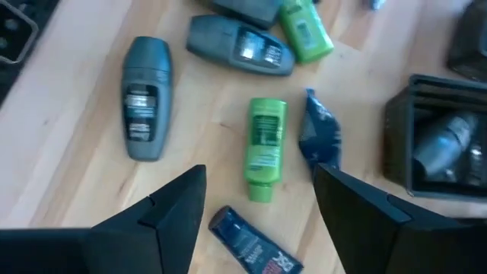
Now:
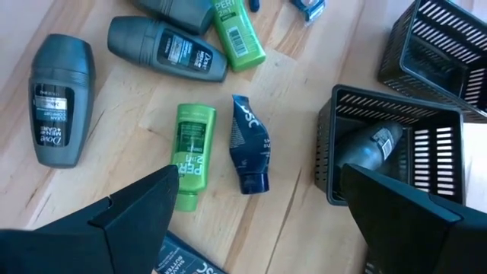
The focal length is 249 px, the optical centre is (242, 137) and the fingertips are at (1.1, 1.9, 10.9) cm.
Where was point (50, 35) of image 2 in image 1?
[137, 37]
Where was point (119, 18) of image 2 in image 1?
[196, 17]
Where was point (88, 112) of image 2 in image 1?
[169, 108]
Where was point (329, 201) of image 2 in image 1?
[408, 193]
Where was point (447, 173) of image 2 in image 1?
out of view
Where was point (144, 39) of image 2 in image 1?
[220, 37]
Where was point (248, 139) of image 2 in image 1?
[319, 132]
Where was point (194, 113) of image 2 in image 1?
[267, 107]
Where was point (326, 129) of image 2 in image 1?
[400, 121]
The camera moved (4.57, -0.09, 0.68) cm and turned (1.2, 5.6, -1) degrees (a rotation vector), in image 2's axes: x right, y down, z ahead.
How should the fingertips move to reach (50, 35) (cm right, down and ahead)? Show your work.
In image 1: (137, 37)
Lens distortion: small
With the camera's turn undone = (137, 37) rotated by (-1.2, -5.6, 1) degrees = (110, 36)
Disparity in x = 110 - 50 = 60 px
Pixels from centre = 110 - 242 = -132 px
Depth = (focal length × move right - pixels from centre × move ahead) / disparity = (249 × 4.57 - (-132) × 0.68) / 60 = (1137.93 - (-89.76)) / 60 = 1227.69 / 60 = 20.5 cm
Right of the camera ≈ -16.0 cm
Down from the camera ≈ -8.5 cm
From the fingertips = (right, down, depth) - fingertips = (-16.0, -8.5, 20.5) - (1.1, 1.9, 10.9) = (-17.1, -10.4, 9.6) cm
Would closing now pinch that exact spot? no
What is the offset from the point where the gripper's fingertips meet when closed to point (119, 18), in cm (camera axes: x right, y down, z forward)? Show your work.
In image 1: (196, 17)
Lens distortion: small
With the camera's turn undone = (196, 17) rotated by (-1.2, -5.6, 1) degrees = (173, 20)
Disparity in x = 173 - 119 = 54 px
Pixels from centre = 173 - 242 = -69 px
Depth = (focal length × move right - pixels from centre × move ahead) / disparity = (249 × 4.57 - (-69) × 0.68) / 54 = (1137.93 - (-46.92)) / 54 = 1184.85 / 54 = 21.9 cm
Right of the camera = (x - centre x) × depth / focal length = (119 - 242) × 21.9 / 249 = -10.8 cm
Down from the camera = (y - centre y) × depth / focal length = (18 - 137) × 21.9 / 249 = -10.5 cm
From the fingertips = (right, down, depth) - fingertips = (-10.8, -10.5, 21.9) - (1.1, 1.9, 10.9) = (-11.9, -12.4, 11.0) cm
Would closing now pinch that exact spot? no
